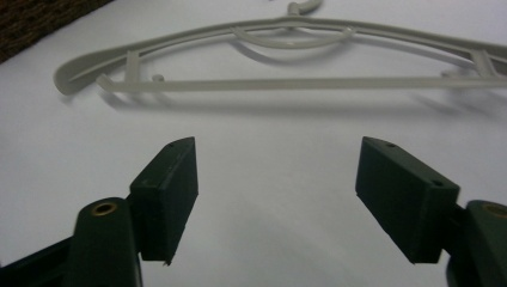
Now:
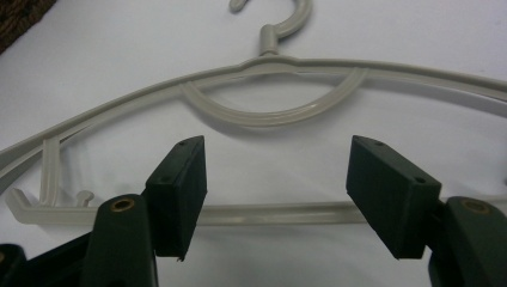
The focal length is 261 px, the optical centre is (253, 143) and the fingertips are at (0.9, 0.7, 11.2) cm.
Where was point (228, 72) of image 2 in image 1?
[265, 23]
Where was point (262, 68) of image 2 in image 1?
[288, 23]
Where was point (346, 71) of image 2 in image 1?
[343, 27]
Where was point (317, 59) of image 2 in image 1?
[325, 18]
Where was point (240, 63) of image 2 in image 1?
[274, 18]
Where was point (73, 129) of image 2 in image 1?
[149, 47]
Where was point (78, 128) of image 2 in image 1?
[153, 47]
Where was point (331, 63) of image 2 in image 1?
[335, 22]
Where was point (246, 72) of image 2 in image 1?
[277, 24]
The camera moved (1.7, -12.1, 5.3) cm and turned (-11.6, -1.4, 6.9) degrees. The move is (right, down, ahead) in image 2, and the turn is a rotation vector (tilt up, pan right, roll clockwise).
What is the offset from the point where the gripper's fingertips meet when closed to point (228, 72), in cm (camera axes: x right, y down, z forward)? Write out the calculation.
In image 1: (265, 23)
Lens distortion: small
Without the rotation = (265, 23) rotated by (11.6, 1.4, -6.9) degrees = (254, -50)
Shift in y = -50 - 72 = -122 px
Pixels from centre = -50 - 143 = -193 px
Depth = (focal length * move down - pixels from centre * move ahead) / shift = (261 * (-12.1) - (-193) * 5.3) / (-122) = (-3158.1 - (-1022.9)) / (-122) = -2135.2 / (-122) = 17.5 cm
Right of the camera = (x - centre x) * depth / focal length = (228 - 253) * 17.5 / 261 = -1.7 cm
Down from the camera = (y - centre y) * depth / focal length = (72 - 143) * 17.5 / 261 = -4.8 cm
Offset = (right, down, depth) - fingertips = (-1.7, -4.8, 17.5) - (0.9, 0.7, 11.2) = (-2.6, -5.5, 6.3) cm
Between the fingers? no
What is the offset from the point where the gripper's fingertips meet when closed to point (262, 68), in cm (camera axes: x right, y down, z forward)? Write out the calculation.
In image 1: (288, 23)
Lens distortion: small
Without the rotation = (288, 23) rotated by (11.6, 1.4, -6.9) degrees = (279, -54)
Shift in y = -54 - 68 = -122 px
Pixels from centre = -54 - 143 = -197 px
Depth = (focal length * move down - pixels from centre * move ahead) / shift = (261 * (-12.1) - (-197) * 5.3) / (-122) = (-3158.1 - (-1044.1)) / (-122) = -2114 / (-122) = 17.3 cm
Right of the camera = (x - centre x) * depth / focal length = (262 - 253) * 17.3 / 261 = 0.6 cm
Down from the camera = (y - centre y) * depth / focal length = (68 - 143) * 17.3 / 261 = -5.0 cm
Offset = (right, down, depth) - fingertips = (0.6, -5.0, 17.3) - (0.9, 0.7, 11.2) = (-0.3, -5.7, 6.1) cm
Between the fingers? no
